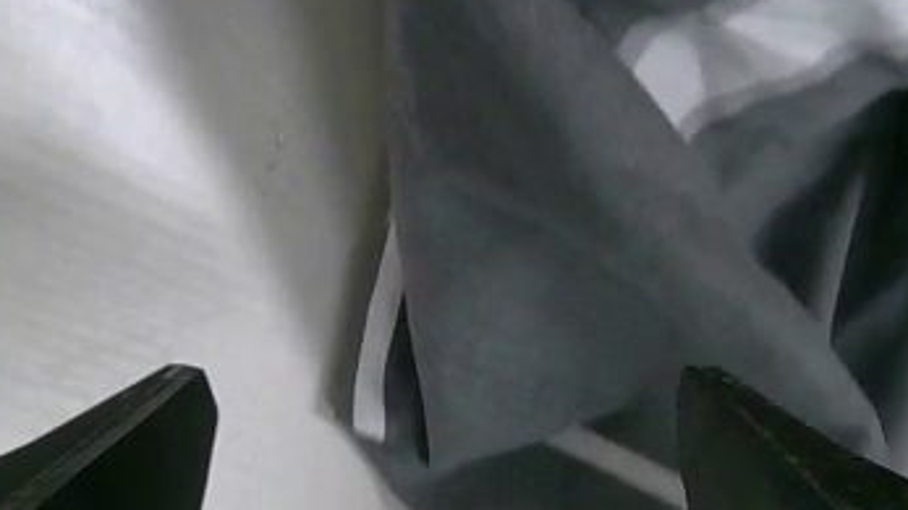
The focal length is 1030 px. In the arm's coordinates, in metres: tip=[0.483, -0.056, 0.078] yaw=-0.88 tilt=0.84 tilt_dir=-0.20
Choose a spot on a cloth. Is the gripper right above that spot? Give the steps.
Cloth: at (765, 48)
Spot straight below the gripper: (240, 268)
Gap right in the picture ≈ 0.080 m
Gap up in the picture ≈ 0.037 m
Picture right, in the arm's axes = (cos(yaw), sin(yaw)) = (cos(-0.88), sin(-0.88)) = (0.637, -0.771)
Picture up, in the arm's axes = (-sin(yaw), cos(yaw)) = (0.771, 0.637)
Move = gap right * picture right + gap up * picture up = 0.080 * (0.637, -0.771) + 0.037 * (0.771, 0.637) = (0.079, -0.038) m
Target = tip + move = (0.483, -0.056) + (0.079, -0.038) = (0.562, -0.094) m
Distance to move = sqrt(0.079^2 + (-0.038)^2) = 0.088 m
Lined up (within 0.02 m)? 0.088 >= 0.02, so no
